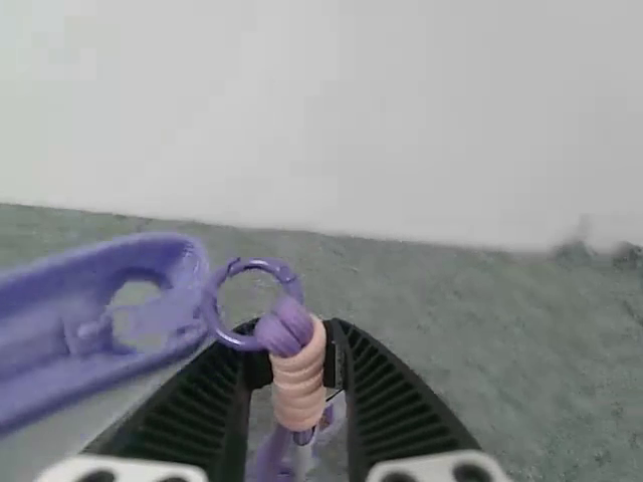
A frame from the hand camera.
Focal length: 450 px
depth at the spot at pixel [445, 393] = 33.4 cm.
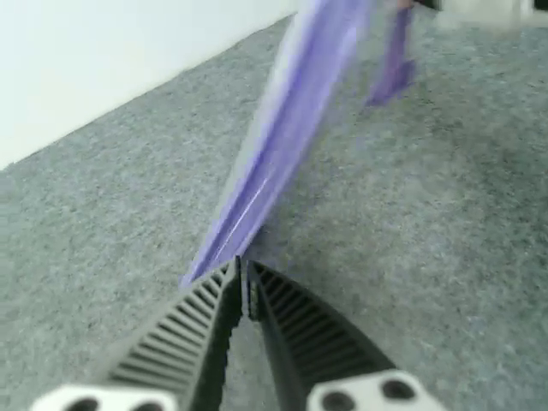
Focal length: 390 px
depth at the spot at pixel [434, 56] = 42.9 cm.
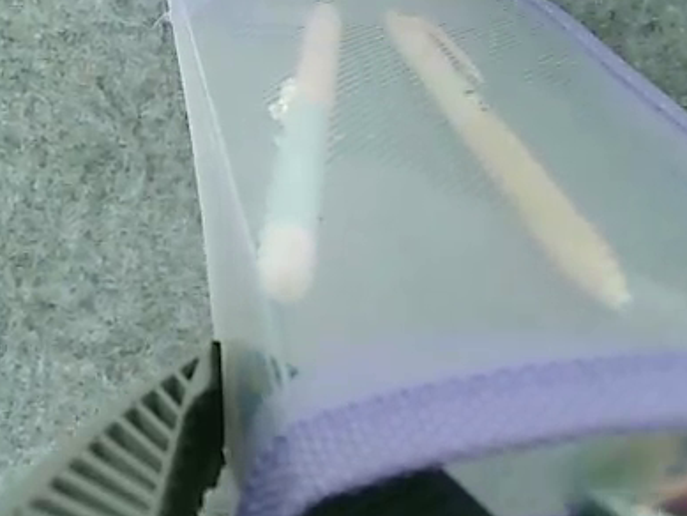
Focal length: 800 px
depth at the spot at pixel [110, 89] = 26.1 cm.
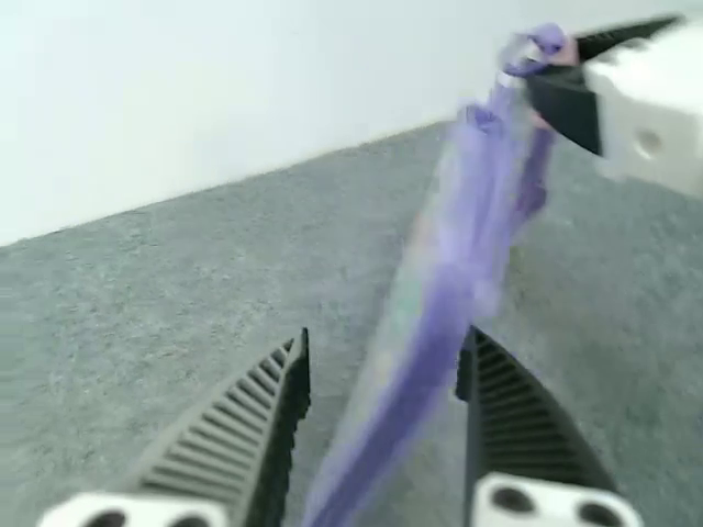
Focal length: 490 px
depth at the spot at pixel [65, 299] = 40.0 cm.
